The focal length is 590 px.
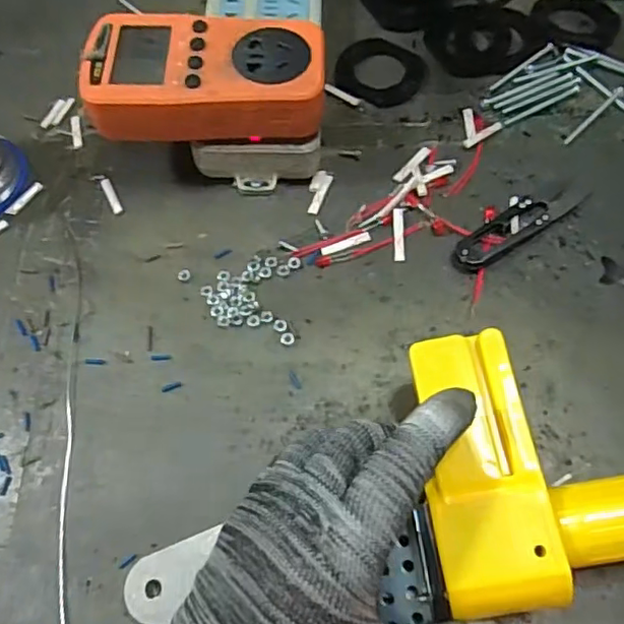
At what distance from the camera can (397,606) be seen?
0.811 feet

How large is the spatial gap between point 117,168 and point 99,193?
21 mm

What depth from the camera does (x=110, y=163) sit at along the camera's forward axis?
1.249 ft

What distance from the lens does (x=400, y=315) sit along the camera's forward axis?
13.04 inches

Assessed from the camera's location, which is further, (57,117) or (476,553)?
(57,117)

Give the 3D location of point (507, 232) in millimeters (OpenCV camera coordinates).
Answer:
(114, -46, 345)

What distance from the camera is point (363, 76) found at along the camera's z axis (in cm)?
40.2

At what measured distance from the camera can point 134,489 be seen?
299 mm

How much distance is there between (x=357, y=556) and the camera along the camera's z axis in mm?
196

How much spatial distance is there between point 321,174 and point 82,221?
0.494ft

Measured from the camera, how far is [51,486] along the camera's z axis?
30.1cm

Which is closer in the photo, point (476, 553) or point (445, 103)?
point (476, 553)

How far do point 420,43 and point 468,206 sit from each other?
141mm

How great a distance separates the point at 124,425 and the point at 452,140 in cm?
26.0

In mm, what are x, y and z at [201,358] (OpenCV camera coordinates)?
(-60, 25, 325)

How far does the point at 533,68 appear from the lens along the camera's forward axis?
39.7 cm

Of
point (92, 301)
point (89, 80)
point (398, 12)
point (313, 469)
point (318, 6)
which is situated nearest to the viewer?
point (313, 469)

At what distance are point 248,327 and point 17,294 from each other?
0.463ft

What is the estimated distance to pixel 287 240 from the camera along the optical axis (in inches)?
13.81

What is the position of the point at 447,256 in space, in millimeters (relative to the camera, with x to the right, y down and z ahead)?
(78, -32, 343)

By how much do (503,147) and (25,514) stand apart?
1.124ft

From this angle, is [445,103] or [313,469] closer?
[313,469]

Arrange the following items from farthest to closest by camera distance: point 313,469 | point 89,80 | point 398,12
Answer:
point 398,12 → point 89,80 → point 313,469
